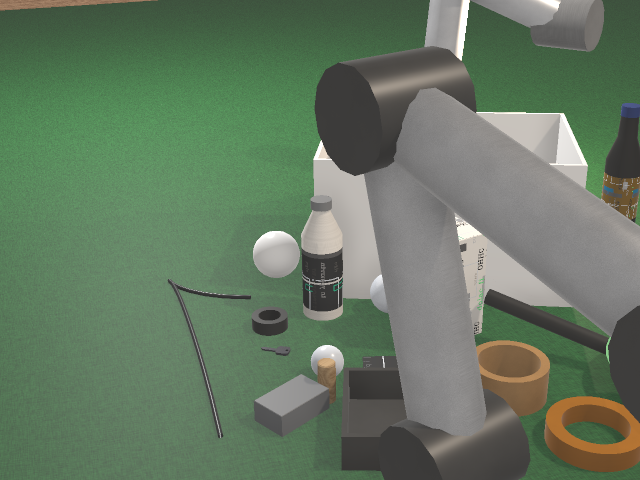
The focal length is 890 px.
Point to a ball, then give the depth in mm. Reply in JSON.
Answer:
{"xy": [276, 254], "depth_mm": 1377}

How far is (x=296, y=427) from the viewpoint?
1.053 m

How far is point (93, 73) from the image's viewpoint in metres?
2.731

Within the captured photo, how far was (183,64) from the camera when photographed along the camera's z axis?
2.821 meters

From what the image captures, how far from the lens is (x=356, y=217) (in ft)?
4.258

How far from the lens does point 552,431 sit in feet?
3.283

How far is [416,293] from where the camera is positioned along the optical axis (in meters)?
0.697

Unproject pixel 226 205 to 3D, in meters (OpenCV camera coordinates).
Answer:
(-0.179, -0.066, 1.711)

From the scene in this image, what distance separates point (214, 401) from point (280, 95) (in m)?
1.478

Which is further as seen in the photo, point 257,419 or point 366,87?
point 257,419

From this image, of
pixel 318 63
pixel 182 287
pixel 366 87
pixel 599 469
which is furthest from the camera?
pixel 318 63

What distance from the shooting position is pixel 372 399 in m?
1.101

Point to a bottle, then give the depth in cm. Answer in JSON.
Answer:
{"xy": [624, 165], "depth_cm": 146.8}

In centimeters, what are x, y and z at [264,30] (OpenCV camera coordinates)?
(-20.6, -77.7, 331.0)

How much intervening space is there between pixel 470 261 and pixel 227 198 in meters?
0.682

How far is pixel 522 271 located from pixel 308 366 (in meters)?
0.355

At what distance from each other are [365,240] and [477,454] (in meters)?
0.624

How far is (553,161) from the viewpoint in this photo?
4.888 ft
